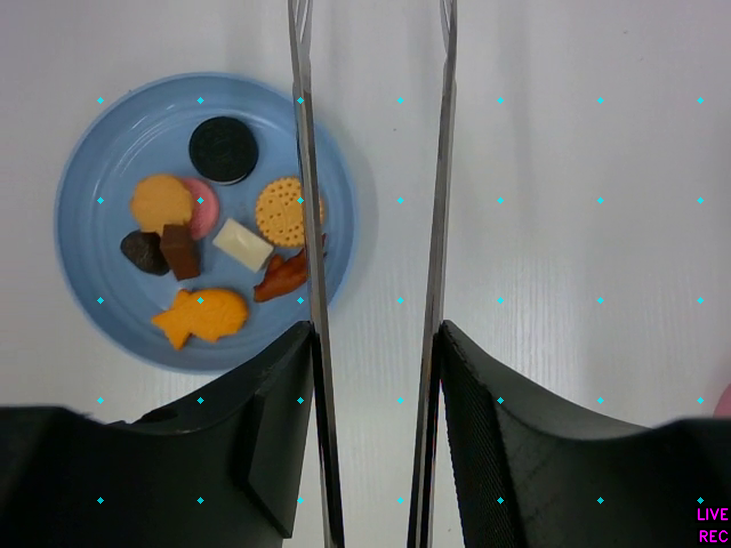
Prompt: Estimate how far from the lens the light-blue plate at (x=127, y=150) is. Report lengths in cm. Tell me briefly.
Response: Roughly 30.7 cm.

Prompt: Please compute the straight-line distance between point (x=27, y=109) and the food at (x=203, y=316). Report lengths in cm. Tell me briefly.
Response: Close to 20.3 cm.

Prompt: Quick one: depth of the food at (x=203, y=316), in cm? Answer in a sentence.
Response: Its depth is about 29.6 cm.

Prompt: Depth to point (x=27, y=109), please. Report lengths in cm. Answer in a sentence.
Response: That's 31.9 cm.

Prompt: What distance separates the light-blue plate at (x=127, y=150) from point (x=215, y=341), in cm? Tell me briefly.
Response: Around 14.7 cm.

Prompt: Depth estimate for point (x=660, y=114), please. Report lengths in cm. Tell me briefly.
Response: Estimated at 32.4 cm.

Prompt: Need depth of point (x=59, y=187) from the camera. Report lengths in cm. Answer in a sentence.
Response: The depth is 28.9 cm.

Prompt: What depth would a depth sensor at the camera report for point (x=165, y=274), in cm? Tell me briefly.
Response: Somewhere near 31.0 cm.

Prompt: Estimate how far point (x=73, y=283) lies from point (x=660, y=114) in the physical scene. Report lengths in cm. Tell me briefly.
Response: Just about 42.8 cm.

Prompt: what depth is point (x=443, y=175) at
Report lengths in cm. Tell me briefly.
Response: 32.0 cm or so.

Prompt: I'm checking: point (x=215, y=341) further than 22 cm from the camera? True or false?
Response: True.

